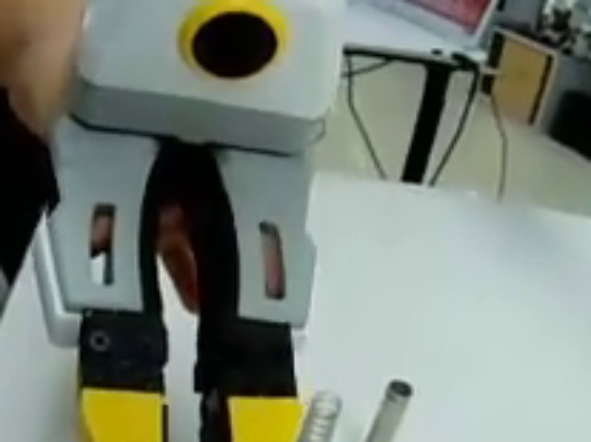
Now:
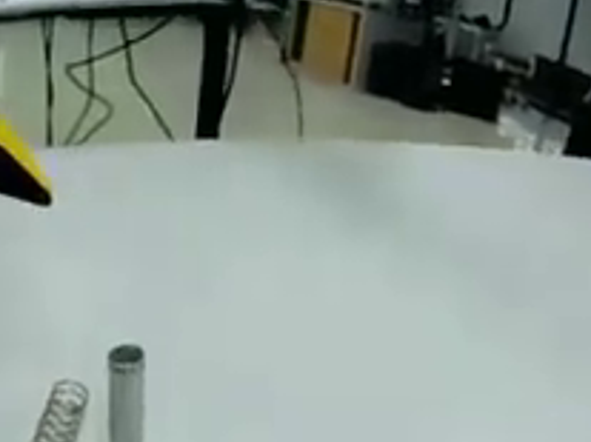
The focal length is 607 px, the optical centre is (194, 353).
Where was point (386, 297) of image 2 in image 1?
[565, 369]
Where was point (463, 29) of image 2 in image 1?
out of view
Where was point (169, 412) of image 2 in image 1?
[397, 433]
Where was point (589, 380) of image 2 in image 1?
out of view
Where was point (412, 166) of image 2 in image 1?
out of view
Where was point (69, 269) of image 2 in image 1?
[316, 293]
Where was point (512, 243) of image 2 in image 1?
out of view
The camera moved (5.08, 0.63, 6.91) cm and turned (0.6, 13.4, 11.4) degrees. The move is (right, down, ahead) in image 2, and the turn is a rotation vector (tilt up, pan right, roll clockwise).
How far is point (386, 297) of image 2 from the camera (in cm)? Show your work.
In image 1: (565, 369)
Lens distortion: too large to triangulate
Depth ≈ 34.9 cm
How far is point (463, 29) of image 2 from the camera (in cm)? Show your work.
In image 1: out of view, so can't triangulate
Depth ≈ 413.0 cm
